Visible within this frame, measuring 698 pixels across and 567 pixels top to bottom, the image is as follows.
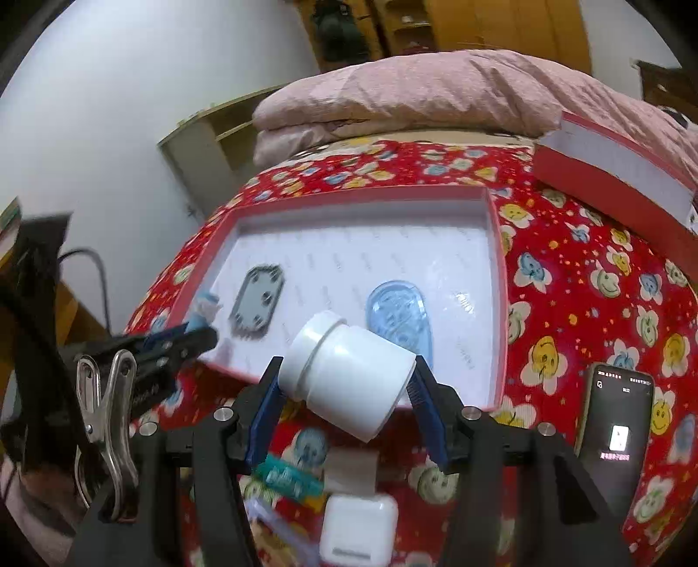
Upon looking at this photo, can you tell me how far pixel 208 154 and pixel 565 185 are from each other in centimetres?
142.7

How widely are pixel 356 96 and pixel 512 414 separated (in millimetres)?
719

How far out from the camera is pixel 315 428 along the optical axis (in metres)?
0.164

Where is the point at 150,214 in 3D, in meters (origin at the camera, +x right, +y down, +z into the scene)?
(-1.054, -0.417, 1.093)

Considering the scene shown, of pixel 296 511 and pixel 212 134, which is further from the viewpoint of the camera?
pixel 212 134

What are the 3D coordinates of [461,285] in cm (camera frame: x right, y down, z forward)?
(8.3, -0.6, 18.8)

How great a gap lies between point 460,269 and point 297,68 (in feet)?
9.962

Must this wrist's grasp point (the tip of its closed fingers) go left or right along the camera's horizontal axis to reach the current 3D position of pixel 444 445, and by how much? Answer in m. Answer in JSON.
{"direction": "right", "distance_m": 0.026}

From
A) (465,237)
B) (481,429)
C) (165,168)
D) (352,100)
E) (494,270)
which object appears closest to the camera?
(481,429)

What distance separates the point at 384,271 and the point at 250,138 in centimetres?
163.2

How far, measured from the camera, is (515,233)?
0.199 meters

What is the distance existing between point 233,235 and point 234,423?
0.276 meters

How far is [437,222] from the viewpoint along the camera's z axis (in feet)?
0.739

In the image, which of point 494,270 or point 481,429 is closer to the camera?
point 481,429

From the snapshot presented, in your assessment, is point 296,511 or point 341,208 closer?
point 296,511

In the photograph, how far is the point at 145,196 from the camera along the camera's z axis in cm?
103.6

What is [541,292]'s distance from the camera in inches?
6.45

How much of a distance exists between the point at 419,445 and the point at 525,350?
9.3 cm

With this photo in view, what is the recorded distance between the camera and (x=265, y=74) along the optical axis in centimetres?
166.4

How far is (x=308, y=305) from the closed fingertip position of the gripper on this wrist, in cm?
10.0

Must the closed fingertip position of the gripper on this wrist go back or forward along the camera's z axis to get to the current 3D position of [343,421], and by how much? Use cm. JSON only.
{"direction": "back", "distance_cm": 3.7}

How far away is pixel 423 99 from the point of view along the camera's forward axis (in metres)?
0.494

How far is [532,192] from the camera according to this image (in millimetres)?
258

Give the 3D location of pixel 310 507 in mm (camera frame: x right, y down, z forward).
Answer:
(-24, 133, 127)

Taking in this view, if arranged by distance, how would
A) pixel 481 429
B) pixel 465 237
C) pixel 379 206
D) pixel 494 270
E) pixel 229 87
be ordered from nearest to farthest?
pixel 481 429 < pixel 494 270 < pixel 465 237 < pixel 379 206 < pixel 229 87

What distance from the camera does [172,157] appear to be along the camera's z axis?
1128 millimetres

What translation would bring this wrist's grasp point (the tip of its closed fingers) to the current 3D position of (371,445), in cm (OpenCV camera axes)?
(1.3, 5.8, 1.9)
